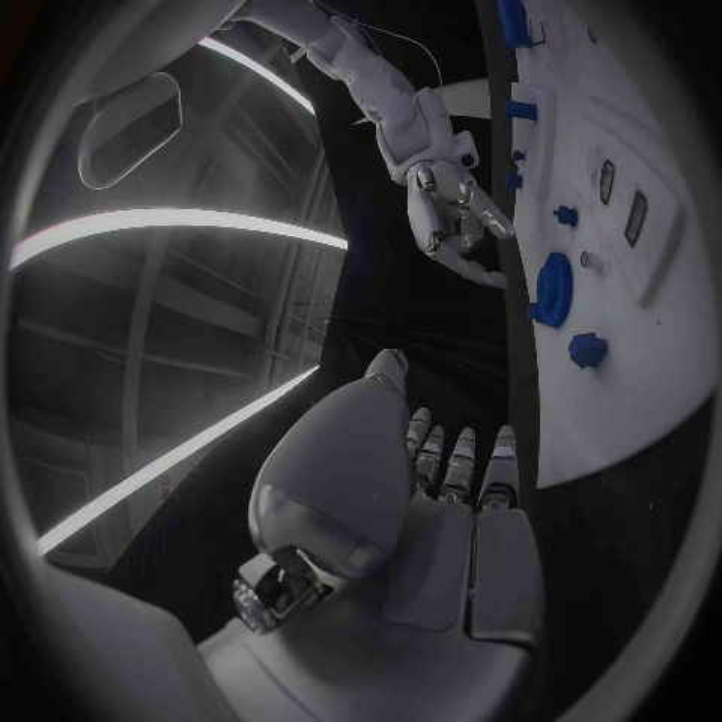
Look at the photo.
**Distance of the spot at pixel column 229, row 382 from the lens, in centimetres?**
Estimated at 202.6 cm.

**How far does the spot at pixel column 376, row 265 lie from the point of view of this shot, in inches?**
The camera is 57.5 in from the spot at pixel column 376, row 265.

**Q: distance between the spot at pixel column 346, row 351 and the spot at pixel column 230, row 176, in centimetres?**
204.9 cm

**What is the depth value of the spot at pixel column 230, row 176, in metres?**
I'd say 1.598 m.

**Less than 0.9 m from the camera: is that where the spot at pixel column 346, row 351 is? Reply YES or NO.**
NO

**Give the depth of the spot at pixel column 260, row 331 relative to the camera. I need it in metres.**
It's 2.135 m away.

